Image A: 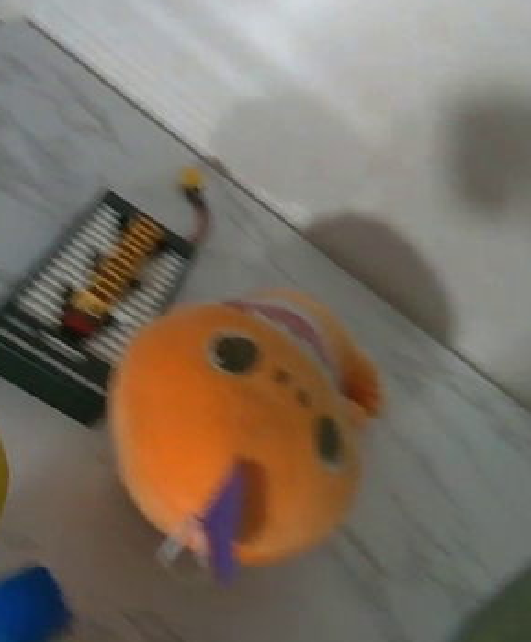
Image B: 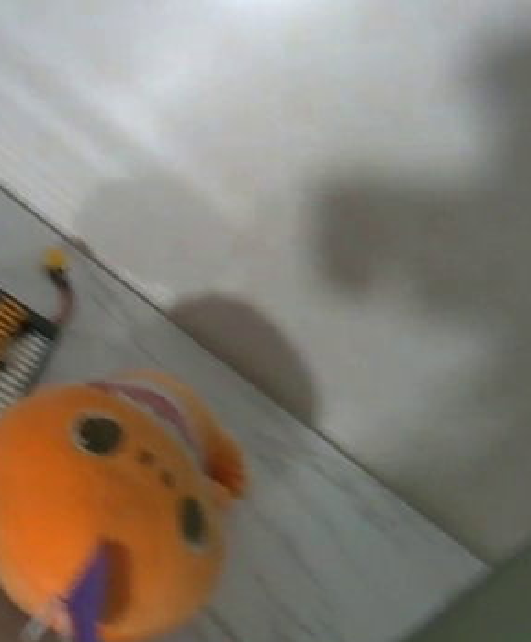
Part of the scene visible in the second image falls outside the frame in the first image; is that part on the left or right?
right

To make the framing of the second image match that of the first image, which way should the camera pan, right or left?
left

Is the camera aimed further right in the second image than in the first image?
yes

